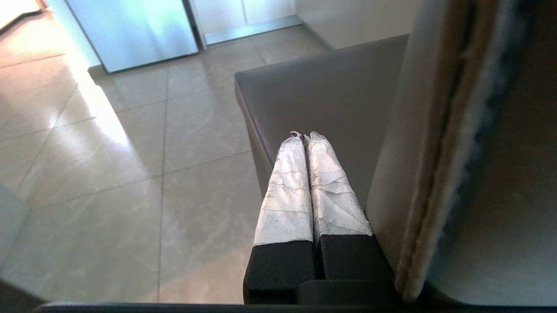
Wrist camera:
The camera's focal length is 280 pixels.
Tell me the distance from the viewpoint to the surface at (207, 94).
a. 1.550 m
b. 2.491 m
a
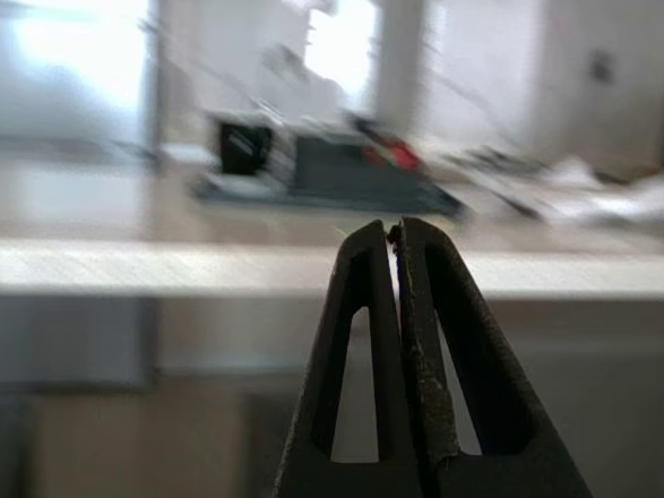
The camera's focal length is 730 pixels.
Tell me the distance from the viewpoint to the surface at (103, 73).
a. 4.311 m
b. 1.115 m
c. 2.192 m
c
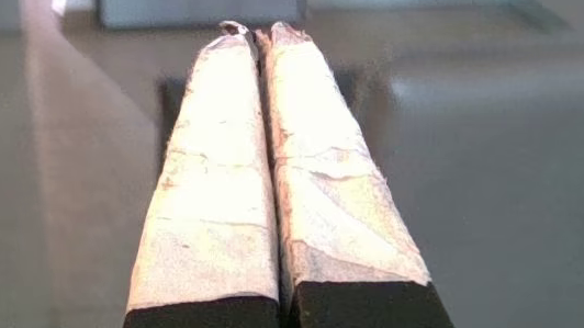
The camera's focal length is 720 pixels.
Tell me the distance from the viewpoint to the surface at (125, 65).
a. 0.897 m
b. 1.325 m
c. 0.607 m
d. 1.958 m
d
